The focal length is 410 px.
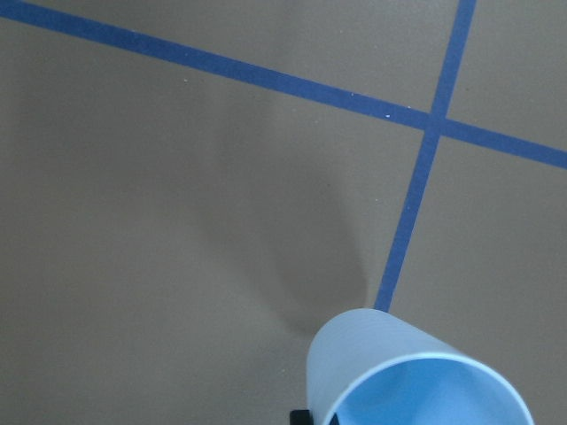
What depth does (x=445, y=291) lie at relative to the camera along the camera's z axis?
0.838 ft

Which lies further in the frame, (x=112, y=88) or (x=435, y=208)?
(x=435, y=208)

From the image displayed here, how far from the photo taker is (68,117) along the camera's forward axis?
0.215 metres

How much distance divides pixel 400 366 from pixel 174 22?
0.723 ft

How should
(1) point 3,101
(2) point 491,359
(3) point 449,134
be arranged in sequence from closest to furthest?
(1) point 3,101 → (3) point 449,134 → (2) point 491,359

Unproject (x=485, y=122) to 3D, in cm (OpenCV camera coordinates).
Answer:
(11.8, -5.4, 24.0)

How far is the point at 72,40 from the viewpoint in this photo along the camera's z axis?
20.9 cm

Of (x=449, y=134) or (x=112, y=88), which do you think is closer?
(x=112, y=88)

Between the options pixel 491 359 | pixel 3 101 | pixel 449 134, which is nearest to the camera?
pixel 3 101

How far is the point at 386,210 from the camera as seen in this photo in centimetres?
24.3

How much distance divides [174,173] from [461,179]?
0.166 metres

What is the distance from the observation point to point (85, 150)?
21.9 cm

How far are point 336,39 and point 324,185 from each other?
3.14 inches

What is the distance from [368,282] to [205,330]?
10.1 cm

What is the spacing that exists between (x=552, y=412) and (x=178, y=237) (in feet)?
0.908

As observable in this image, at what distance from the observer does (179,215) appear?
230mm

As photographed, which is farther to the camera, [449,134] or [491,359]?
[491,359]

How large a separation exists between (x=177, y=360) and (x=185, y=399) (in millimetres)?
26

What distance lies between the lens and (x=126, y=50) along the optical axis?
0.698 feet

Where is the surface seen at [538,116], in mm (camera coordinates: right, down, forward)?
(151, -58, 243)

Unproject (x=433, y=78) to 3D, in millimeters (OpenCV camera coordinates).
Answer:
(85, -77, 232)

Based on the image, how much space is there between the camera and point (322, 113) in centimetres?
22.9

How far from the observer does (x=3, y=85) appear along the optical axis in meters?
0.209
